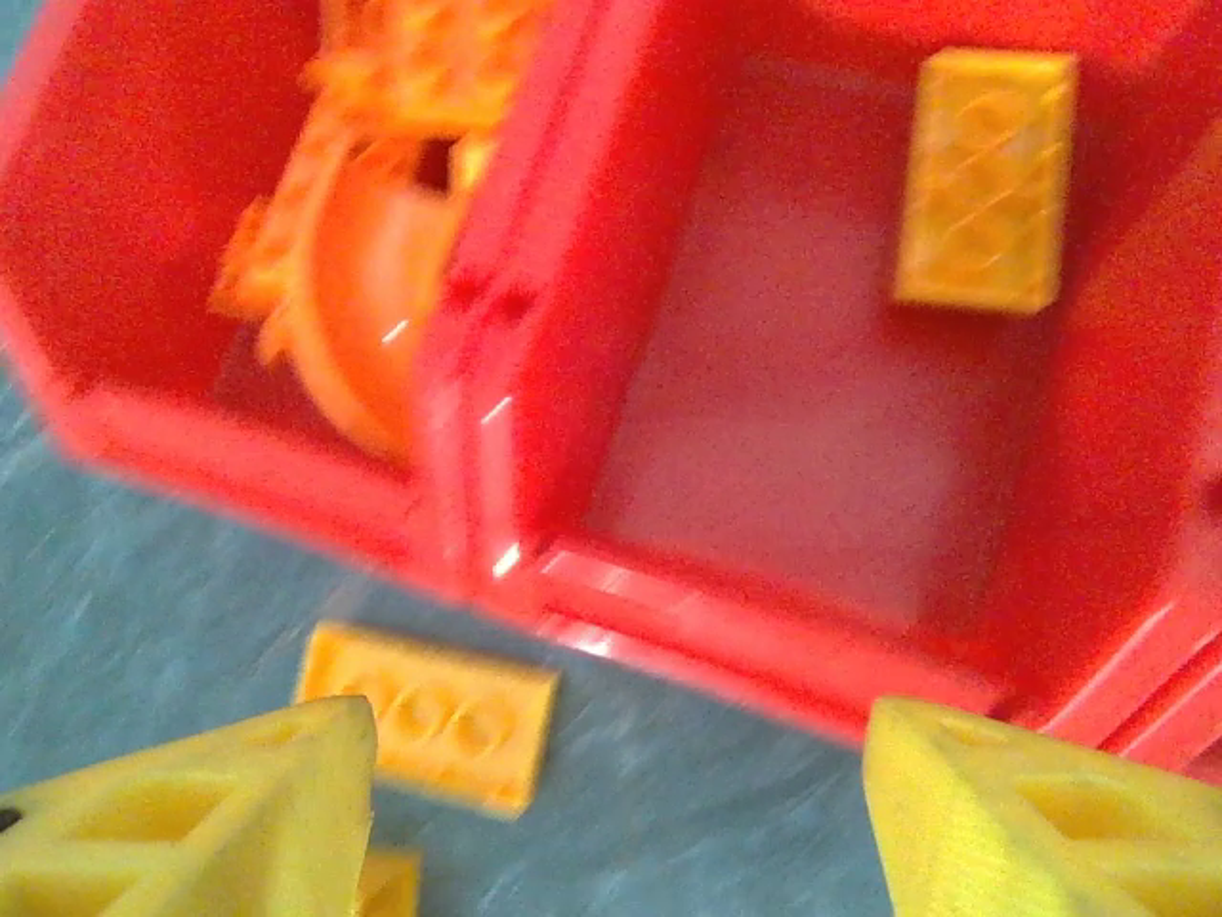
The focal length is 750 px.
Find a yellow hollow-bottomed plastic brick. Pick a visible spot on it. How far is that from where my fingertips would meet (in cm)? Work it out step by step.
Where the fingertips would meet: pixel (621, 733), depth ~ 9.3 cm
Yellow hollow-bottomed plastic brick: pixel (982, 234), depth ~ 17.1 cm
Forward = object depth - fingertip depth = 17.1 - 9.3 = 7.8 cm
Right of the fingertips ~ 8.3 cm
Down from the fingertips ~ -8.6 cm
Total distance = sqrt(forward**2 + right**2 + down**2) = sqrt(7.8**2 + 8.3**2 + (-8.6)**2) = 14.3 cm
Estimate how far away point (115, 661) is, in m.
0.213
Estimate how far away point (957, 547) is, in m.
0.181
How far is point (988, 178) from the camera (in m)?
0.173
